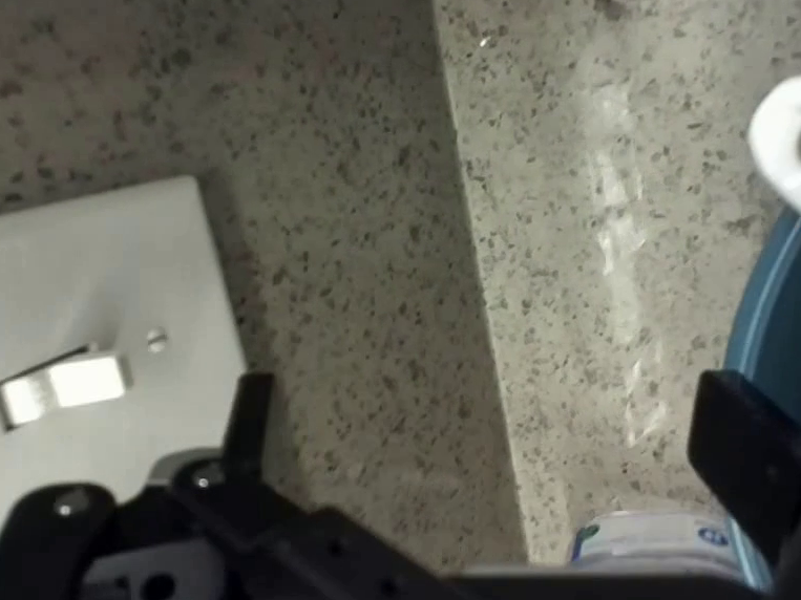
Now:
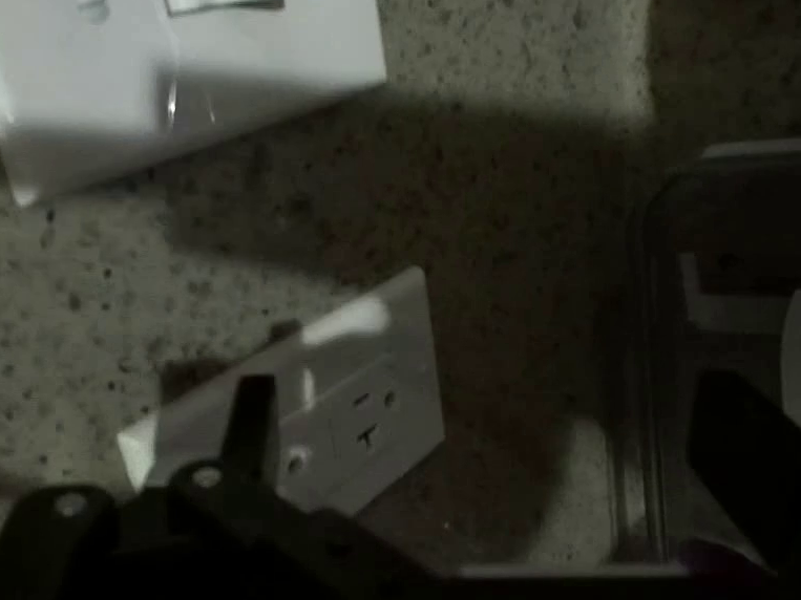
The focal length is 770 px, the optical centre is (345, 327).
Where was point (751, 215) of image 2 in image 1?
hidden
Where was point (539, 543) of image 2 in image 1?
out of view
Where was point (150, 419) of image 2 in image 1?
out of view
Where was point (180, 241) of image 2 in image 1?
out of view
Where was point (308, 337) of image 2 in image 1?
out of view
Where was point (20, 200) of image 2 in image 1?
out of view
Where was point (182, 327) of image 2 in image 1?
out of view
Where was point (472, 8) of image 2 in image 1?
[369, 452]
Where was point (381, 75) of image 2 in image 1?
hidden
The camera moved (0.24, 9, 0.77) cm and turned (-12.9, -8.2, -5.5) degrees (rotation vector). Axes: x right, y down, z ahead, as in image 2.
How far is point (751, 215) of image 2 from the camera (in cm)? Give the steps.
In image 1: hidden, so can't triangulate
Depth by eye ≈ 30.6 cm
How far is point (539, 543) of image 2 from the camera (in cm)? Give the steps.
In image 1: out of view, so can't triangulate
Depth by eye ≈ 36.4 cm
